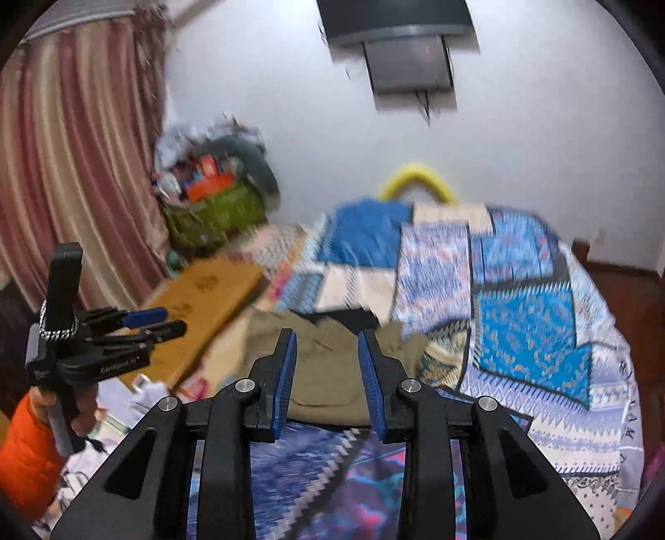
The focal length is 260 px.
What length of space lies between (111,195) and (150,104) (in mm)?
778

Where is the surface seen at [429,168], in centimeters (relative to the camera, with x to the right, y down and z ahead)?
(54.0, -55.8, 117.6)

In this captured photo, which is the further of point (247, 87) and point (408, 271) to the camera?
point (247, 87)

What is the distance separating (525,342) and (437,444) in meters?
0.350

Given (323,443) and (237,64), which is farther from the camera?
(237,64)

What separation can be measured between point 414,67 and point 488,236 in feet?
3.014

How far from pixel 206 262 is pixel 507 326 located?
35.46 inches

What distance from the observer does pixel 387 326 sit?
1.202 feet

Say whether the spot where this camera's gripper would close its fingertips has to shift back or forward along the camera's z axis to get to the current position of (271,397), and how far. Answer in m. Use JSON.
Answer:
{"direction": "back", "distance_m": 0.052}

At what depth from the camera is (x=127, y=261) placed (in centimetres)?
121.4

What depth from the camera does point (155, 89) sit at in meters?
1.206

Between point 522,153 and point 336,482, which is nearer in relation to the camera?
point 336,482

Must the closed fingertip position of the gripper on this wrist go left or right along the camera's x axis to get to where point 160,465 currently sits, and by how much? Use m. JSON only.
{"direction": "left", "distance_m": 0.044}

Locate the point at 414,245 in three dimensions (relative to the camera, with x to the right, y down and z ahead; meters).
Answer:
(0.208, -0.070, 0.575)

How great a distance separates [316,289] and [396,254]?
20.1 centimetres

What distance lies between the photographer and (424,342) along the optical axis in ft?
1.161

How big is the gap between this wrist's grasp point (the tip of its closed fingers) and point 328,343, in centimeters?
28.0

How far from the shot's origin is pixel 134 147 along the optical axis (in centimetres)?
122.3

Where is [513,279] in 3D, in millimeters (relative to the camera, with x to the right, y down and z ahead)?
(385, 8, 426)

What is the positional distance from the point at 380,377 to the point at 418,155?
1339mm

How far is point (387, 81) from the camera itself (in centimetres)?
92.0

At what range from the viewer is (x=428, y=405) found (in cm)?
6.8

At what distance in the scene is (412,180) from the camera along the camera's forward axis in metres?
1.238

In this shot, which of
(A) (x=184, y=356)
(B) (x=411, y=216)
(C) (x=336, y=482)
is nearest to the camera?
(C) (x=336, y=482)

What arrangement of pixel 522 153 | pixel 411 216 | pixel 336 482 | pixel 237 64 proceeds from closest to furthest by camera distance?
pixel 336 482
pixel 411 216
pixel 522 153
pixel 237 64

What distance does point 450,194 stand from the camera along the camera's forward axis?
3.964 feet

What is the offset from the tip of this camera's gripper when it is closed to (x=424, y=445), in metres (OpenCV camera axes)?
(0.025, 0.009, -0.076)
